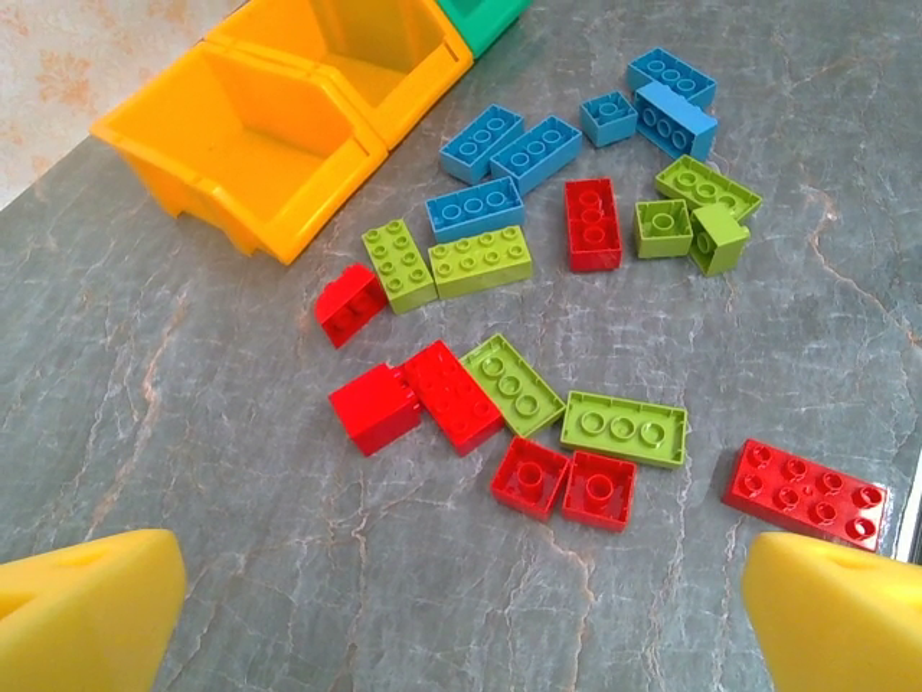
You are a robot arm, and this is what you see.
Prompt: If objects are stored in an array ordered by image column, with index 0 at the left, which gets the last index: the long red lego at (775, 486) or the small red lego at (350, 299)?
1: the long red lego
2: the small red lego
Response: 1: the long red lego

Prompt: Which way should the gripper drift, left or right, to steer clear of the green lego at (638, 431)?
1: left
2: right
Response: 1: left

Prompt: Which would be the incorrect pick if the instruction was 'take the one on the right in this view', the long red lego at (775, 486) or the small red lego at (350, 299)?
1: the long red lego
2: the small red lego
Response: 2: the small red lego

Prompt: If this photo were mirrored left to right, would the green lego at (638, 431) end up on the left half?
1: no
2: yes
Response: 2: yes

Prompt: Sorting by position in the frame with the highest in the image listed first, which of the small red lego at (350, 299) or the green lego at (638, 431) comes first?
1: the green lego
2: the small red lego
Response: 2: the small red lego

